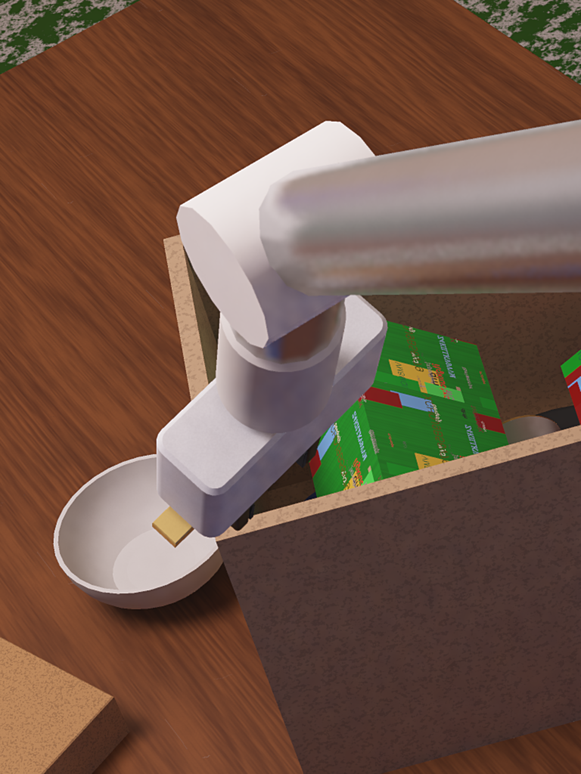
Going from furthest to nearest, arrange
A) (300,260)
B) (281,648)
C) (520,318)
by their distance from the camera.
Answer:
1. (520,318)
2. (281,648)
3. (300,260)

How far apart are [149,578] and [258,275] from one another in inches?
27.13

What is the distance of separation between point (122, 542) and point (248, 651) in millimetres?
135

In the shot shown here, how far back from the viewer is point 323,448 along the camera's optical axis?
1260 millimetres

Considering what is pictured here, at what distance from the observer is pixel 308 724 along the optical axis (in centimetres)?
122.7

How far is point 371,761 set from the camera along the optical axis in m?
1.26

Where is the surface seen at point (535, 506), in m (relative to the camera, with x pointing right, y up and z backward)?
(0.128, -0.062, -1.139)

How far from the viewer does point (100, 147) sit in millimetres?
1789

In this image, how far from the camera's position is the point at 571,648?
1.22 metres

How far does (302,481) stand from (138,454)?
0.424ft

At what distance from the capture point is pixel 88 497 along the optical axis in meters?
1.43

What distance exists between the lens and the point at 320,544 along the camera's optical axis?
113.4 cm

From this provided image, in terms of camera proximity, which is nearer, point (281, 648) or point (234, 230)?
point (234, 230)

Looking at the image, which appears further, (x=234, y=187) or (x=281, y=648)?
(x=281, y=648)

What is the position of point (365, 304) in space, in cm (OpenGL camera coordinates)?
(3.2, 3.6, -93.6)

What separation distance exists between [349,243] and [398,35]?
1.16 metres

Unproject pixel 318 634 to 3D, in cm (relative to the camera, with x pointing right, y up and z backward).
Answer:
(1.5, -13.4, -117.9)

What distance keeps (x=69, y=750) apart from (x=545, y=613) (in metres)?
0.30

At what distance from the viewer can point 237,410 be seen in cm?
90.0

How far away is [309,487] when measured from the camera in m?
1.44

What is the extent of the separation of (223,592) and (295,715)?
19.0 centimetres

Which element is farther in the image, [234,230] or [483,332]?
[483,332]

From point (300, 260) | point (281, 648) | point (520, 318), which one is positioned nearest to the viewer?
point (300, 260)
